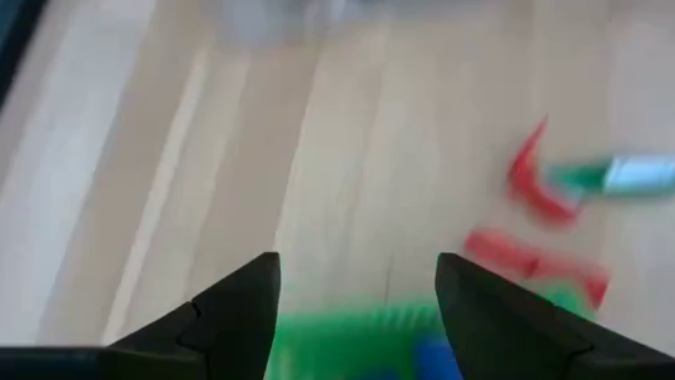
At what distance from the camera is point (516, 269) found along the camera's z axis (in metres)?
0.231

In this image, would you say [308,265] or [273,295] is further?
[308,265]

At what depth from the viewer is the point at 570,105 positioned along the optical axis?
260 millimetres

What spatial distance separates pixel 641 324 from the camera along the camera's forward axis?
221 millimetres

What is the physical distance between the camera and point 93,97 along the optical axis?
296 millimetres

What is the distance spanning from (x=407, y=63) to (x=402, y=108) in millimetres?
34

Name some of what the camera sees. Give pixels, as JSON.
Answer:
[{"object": "bin", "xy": [352, 345]}]

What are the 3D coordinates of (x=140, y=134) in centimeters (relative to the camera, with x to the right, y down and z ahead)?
(-14.1, -3.9, 28.3)

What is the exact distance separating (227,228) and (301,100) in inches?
3.92

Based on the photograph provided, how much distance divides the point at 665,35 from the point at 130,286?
1.235 ft

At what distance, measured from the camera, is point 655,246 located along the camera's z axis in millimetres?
231

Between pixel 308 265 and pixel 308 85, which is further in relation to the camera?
pixel 308 85

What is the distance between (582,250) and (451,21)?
17.0 cm

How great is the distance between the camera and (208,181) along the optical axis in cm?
26.8

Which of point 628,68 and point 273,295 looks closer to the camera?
point 273,295

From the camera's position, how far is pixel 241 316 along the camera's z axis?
71 millimetres

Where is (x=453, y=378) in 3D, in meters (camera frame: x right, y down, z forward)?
(0.054, 0.088, 0.189)

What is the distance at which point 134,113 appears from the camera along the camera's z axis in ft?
0.947
